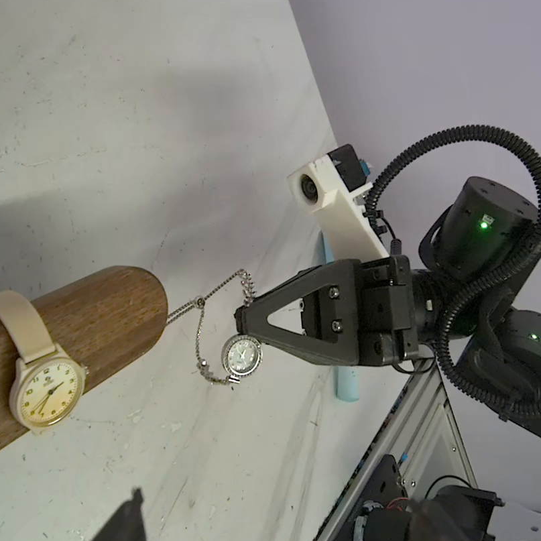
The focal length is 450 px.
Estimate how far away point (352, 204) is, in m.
0.32
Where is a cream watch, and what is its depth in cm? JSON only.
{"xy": [47, 388], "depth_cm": 20.5}
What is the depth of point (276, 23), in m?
0.57
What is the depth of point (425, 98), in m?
0.62
